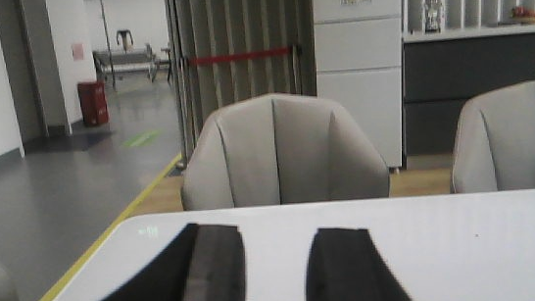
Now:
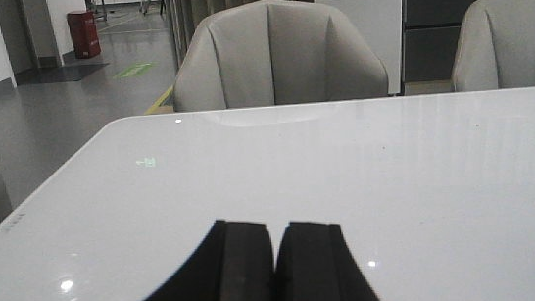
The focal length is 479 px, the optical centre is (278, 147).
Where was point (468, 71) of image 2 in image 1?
[467, 169]
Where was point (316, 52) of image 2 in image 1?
[319, 145]
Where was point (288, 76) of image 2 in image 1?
[292, 168]
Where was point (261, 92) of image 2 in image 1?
[266, 182]
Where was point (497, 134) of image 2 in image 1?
[496, 246]
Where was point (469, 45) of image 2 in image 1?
[466, 143]
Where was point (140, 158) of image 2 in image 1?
hidden
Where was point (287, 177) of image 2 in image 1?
[293, 294]
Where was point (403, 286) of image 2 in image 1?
out of view
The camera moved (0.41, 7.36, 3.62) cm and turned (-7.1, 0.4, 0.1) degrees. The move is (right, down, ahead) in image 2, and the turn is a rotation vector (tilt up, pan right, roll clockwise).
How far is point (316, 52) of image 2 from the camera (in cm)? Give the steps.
Same point in image 1: (319, 145)
Lens distortion: small
Corrected for the turn = (319, 145) rotated by (7.1, -0.4, -0.1) degrees = (316, 85)
Parallax in y = 85 - 52 = 33 px
Pixels from centre = 85 - 147 = -62 px
Depth = (focal length * move down - pixels from centre * move ahead) / parallax = (479 * 7.36 - (-62) * 3.62) / 33 = (3525.44 - (-224.44)) / 33 = 3749.88 / 33 = 113.6 cm
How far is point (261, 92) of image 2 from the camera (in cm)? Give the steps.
Same point in image 1: (266, 182)
Lens distortion: small
Corrected for the turn = (266, 182) rotated by (7.1, -0.4, -0.1) degrees = (263, 123)
Parallax in y = 123 - 92 = 31 px
Pixels from centre = 123 - 147 = -24 px
Depth = (focal length * move down - pixels from centre * move ahead) / parallax = (479 * 7.36 - (-24) * 3.62) / 31 = (3525.44 - (-86.88)) / 31 = 3612.32 / 31 = 116.5 cm
